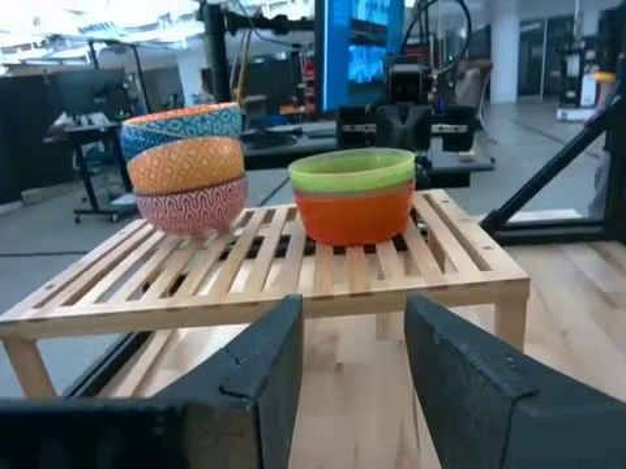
Question: Give me the depth of point (238, 434). Measure in inches.
Answer: 2.0

Question: Need to know the nearer one: point (401, 190) or point (231, 242).
Answer: point (401, 190)

Question: Work out how far point (191, 271) is from the camera's viewpoint. Measure in inches.
Answer: 14.5

Question: Say whether point (521, 30) sits closer to the lens than point (308, 232) does.
Answer: no

Question: Tell me the distance between the camera and point (552, 272). Measure in inches.
Answer: 24.9

